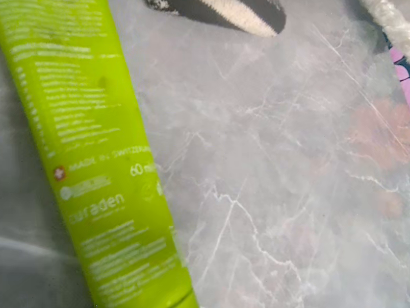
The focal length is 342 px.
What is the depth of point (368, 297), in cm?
22.1
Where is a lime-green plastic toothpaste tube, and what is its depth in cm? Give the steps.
Position in the image: (71, 130)
Edge pixels: (44, 168), (145, 130)
Size in pixels = √((145 - 44)² + (168 - 130)²) = 108 px
Physical size ≈ 3.3 cm
Depth = focal length · physical size / size in pixels = 342 · 3.3 / 108 = 10.4 cm
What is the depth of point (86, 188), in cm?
9.7
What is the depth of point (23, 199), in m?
0.105
